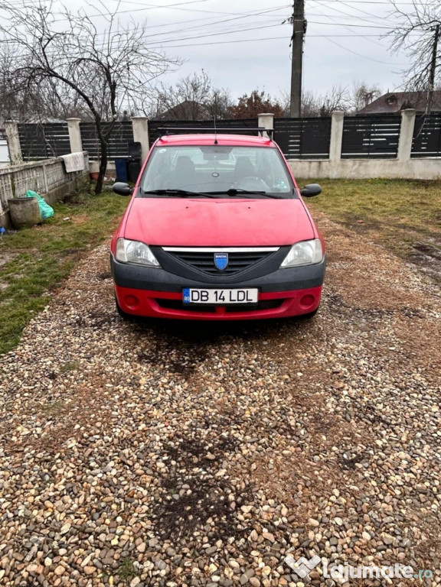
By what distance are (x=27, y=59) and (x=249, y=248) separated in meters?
10.5

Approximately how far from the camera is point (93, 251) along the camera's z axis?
6.75m

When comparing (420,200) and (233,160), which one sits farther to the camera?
(420,200)

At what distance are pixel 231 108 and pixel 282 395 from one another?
110ft

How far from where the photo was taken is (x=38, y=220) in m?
8.31

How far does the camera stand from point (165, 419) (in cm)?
264

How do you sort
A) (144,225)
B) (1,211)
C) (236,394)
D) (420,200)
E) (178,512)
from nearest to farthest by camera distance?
1. (178,512)
2. (236,394)
3. (144,225)
4. (1,211)
5. (420,200)

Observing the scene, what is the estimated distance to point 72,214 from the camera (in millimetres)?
9703

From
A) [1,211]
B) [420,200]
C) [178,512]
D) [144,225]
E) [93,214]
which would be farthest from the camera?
[420,200]

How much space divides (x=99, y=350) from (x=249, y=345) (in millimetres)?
1235

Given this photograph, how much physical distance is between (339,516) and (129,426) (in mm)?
1285

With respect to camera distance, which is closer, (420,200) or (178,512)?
(178,512)

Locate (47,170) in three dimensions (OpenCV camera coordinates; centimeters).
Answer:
(-418, -300, 1020)

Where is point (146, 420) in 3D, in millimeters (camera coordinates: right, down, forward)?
(-461, 795, 2627)

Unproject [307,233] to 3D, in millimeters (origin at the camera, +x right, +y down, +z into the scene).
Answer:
(724, -501, 3510)

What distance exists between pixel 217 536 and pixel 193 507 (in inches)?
7.6

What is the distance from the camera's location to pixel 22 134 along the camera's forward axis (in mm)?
15500

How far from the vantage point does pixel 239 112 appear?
3253cm

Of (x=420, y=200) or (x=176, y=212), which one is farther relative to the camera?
(x=420, y=200)

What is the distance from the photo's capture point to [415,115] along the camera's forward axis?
15.2 metres

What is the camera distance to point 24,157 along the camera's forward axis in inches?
626

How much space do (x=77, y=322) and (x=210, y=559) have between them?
2747 mm

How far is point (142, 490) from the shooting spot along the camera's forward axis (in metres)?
2.12
